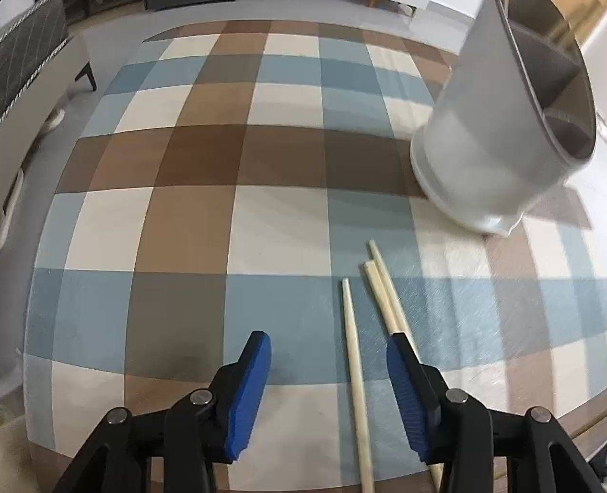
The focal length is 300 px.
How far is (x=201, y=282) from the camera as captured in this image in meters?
0.17

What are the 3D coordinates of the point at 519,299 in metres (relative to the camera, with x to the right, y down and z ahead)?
(0.169, 0.039, 0.185)

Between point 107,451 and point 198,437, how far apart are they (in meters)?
0.03

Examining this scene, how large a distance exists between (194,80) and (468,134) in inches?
9.78

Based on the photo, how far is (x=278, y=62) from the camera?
0.27 m

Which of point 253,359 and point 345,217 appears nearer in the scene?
point 253,359

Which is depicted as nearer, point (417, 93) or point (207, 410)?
point (207, 410)

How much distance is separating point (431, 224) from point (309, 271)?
0.10 m

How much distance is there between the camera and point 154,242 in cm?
17.4

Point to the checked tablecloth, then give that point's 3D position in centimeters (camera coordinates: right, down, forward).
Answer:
(194,229), at (-7.0, -1.1, 18.0)

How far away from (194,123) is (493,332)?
281 mm

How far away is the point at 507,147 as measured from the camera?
0.420ft

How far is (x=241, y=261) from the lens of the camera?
175 mm

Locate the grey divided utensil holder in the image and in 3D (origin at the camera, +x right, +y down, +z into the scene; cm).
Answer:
[491,143], at (10.4, -6.0, 13.5)

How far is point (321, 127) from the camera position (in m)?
0.23

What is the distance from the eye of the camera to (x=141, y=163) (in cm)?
19.9

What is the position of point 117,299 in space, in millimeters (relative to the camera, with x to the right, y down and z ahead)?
(-116, 30, 156)

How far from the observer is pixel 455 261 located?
0.19 meters

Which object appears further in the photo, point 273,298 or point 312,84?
point 312,84
